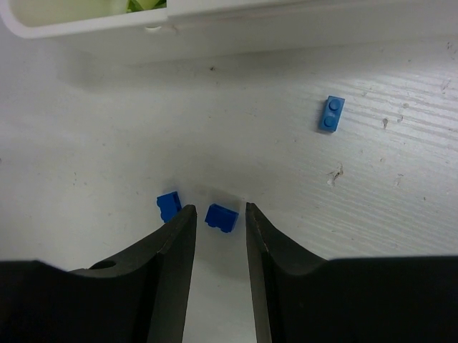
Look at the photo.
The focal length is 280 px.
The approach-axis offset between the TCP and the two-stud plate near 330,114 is 3 centimetres.
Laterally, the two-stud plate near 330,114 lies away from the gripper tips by 5 centimetres right.
